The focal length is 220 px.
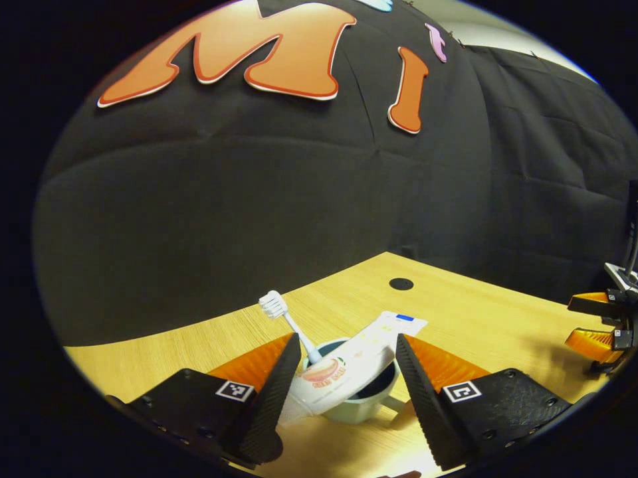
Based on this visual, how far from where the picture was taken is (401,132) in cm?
43.0

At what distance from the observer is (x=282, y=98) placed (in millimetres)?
243

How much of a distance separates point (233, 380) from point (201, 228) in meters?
0.24

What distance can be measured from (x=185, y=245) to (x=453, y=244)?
897 mm

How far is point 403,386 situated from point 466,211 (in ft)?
2.60

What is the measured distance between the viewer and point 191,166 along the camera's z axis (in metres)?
0.22

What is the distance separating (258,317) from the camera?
1.112 ft

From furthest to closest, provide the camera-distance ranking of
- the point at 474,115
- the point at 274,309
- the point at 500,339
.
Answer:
the point at 474,115
the point at 500,339
the point at 274,309

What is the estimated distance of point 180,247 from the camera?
0.25 m

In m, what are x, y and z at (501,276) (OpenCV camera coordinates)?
(0.818, 0.190, 0.687)

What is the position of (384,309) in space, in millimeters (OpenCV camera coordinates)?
(118, 147, 357)

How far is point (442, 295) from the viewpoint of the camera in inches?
15.28

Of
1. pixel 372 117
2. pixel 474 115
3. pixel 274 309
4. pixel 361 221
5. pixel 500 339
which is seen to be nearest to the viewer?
pixel 274 309

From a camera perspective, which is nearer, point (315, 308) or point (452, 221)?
point (315, 308)

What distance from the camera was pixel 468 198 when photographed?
68.5 centimetres

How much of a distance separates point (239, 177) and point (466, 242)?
0.91 m

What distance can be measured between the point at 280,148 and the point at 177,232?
0.20 meters

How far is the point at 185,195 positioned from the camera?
0.749 ft

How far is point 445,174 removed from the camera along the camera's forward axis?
0.61 m

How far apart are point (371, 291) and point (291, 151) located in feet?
1.12

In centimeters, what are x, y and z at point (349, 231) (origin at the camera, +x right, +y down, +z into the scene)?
(6.7, -1.9, 46.3)

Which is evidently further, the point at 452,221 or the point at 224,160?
the point at 452,221

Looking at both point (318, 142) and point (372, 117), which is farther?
point (372, 117)
